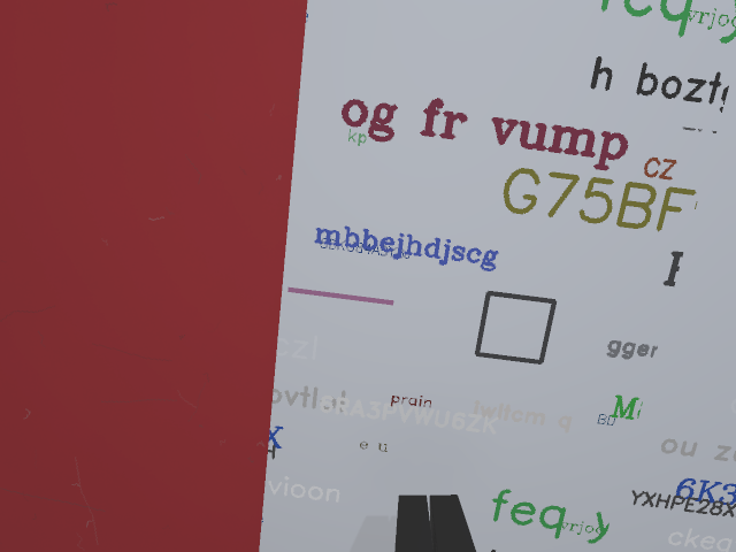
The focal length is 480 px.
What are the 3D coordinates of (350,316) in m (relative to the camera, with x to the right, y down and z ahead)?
(-0.006, 0.014, 0.165)

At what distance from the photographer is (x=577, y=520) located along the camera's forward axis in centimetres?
18.0

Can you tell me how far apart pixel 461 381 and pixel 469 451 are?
0.028 meters

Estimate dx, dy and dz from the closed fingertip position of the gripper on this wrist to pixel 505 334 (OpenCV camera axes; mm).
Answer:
(29, -53, 21)

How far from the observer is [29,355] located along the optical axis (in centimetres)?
17.2

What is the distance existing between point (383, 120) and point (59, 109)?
0.103 m

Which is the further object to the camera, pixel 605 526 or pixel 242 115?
pixel 605 526

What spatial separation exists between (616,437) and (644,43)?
131 mm

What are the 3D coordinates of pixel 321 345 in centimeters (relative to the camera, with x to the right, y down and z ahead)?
(-1.6, 2.4, 16.8)

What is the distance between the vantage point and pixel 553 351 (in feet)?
0.545

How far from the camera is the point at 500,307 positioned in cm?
16.3

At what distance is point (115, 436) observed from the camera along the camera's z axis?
0.584 ft

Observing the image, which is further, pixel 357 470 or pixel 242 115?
pixel 357 470

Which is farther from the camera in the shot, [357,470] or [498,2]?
[357,470]

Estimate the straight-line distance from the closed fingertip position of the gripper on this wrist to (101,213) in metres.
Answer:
0.143

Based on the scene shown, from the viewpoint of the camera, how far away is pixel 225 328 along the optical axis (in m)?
0.168

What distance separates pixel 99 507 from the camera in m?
0.185

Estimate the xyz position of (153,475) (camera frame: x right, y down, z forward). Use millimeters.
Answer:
(-81, 75, 181)

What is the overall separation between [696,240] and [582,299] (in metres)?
0.040

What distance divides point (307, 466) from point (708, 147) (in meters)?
0.172

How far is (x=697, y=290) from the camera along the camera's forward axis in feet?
0.526

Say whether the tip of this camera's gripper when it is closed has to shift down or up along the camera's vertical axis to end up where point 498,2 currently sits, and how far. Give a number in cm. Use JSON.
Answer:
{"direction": "up", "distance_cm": 15.4}

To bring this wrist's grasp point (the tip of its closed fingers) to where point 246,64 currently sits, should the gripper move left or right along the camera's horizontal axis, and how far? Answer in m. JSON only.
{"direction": "left", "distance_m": 0.055}

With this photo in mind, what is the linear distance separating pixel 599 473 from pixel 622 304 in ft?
0.210

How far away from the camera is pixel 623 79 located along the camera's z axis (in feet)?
0.481
